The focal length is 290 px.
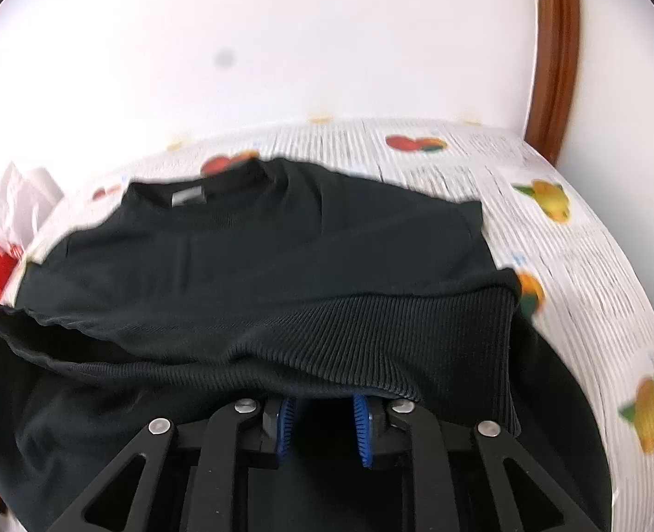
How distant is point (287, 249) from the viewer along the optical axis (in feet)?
0.700

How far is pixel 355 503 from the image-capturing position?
0.328 feet

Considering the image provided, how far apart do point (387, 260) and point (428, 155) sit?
194mm

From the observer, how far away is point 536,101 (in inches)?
13.07

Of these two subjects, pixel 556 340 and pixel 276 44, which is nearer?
pixel 556 340

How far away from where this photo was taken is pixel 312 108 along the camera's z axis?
0.400m

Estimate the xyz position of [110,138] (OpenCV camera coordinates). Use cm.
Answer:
(-40.2, -24.6, 38.7)

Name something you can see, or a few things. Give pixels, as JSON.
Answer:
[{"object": "tablecloth", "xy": [575, 265]}]

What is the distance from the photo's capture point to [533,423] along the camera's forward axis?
113 mm

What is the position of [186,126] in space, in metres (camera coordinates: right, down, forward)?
(-0.233, -0.237, 0.401)

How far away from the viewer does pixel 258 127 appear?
1.379 feet

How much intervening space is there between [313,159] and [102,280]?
26.7 cm

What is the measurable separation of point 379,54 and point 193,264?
375 mm

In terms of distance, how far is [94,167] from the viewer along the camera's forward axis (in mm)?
424

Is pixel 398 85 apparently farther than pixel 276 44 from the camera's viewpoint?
Yes

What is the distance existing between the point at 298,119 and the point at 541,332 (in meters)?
0.425

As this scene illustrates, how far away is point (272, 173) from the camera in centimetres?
26.3

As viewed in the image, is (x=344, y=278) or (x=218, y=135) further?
(x=218, y=135)
